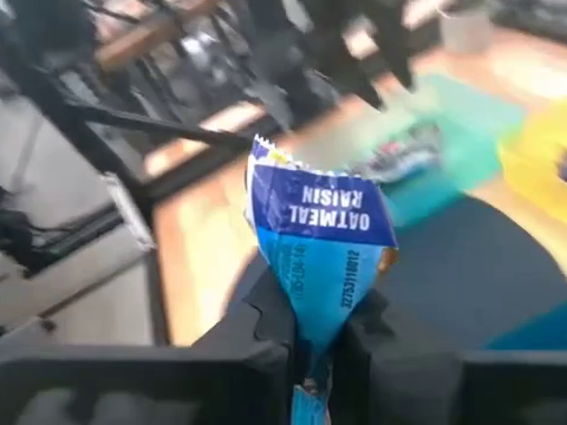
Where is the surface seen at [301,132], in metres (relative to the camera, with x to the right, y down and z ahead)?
(0.033, -0.148, 0.709)

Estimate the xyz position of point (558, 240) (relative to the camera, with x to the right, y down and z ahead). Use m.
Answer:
(0.285, 0.029, 0.405)

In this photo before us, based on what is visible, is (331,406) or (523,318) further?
(523,318)

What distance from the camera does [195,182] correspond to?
73.9cm

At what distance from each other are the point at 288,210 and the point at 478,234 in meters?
0.43

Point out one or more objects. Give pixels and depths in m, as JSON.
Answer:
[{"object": "blue-white granola bar", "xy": [317, 241], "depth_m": 0.073}]

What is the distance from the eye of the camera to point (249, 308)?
0.07m

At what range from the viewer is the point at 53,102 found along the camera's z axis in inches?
21.90

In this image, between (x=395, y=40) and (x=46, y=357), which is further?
(x=395, y=40)

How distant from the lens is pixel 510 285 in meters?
0.39

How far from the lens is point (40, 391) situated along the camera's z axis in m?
0.03

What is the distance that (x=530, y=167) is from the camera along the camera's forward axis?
1.544 feet

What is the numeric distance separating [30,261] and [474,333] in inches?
29.29

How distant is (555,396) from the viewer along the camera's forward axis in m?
0.04

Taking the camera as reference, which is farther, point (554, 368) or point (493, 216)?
point (493, 216)

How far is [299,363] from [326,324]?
1.1 centimetres

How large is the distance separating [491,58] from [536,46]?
0.06 m

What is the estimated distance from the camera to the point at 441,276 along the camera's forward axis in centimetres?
42.6
